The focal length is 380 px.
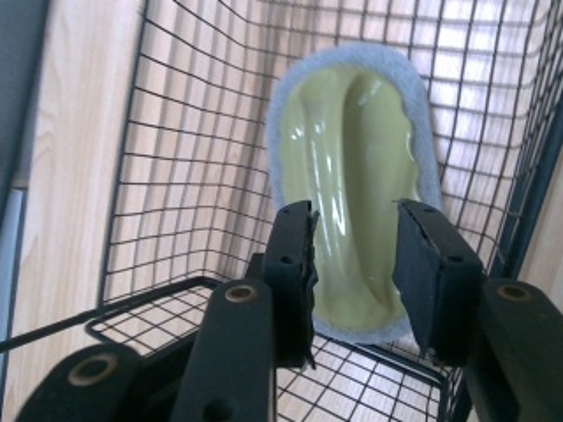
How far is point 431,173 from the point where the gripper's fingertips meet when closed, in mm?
76

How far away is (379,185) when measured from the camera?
0.16 m

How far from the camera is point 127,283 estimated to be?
281 mm

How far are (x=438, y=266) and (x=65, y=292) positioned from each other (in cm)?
31.8

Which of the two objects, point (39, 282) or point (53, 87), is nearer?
point (53, 87)

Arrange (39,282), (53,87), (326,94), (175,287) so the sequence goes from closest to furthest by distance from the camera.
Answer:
(326,94), (175,287), (53,87), (39,282)

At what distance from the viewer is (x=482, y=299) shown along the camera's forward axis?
0.225 ft

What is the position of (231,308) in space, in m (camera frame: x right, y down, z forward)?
(-0.009, 0.017, 0.069)

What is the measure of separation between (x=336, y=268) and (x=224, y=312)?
0.10 meters

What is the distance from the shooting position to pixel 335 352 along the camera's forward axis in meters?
0.20

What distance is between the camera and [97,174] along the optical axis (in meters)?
0.29

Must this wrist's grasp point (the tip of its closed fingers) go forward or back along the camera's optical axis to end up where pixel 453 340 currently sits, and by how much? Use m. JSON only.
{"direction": "back", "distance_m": 0.037}

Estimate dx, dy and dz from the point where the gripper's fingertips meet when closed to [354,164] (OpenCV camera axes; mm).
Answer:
(10, -27, 45)

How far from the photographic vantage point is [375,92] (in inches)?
6.21

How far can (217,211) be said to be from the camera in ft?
0.77

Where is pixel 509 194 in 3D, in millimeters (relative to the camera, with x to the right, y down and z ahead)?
(101, -7, 160)

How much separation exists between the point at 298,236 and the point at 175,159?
174 mm

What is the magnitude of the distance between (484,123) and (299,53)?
0.10m

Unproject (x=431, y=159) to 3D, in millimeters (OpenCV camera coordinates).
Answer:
(67, -23, 165)

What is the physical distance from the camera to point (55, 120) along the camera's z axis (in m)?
0.31

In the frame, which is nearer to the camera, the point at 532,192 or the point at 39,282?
the point at 532,192

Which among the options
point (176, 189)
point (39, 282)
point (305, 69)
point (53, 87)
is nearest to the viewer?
point (305, 69)

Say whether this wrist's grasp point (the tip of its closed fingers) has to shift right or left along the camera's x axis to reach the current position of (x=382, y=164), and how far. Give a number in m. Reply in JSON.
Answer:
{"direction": "right", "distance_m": 0.023}

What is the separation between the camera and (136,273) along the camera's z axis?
27.4cm

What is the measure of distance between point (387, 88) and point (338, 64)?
0.99 inches

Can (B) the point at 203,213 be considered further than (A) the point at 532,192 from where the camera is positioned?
Yes
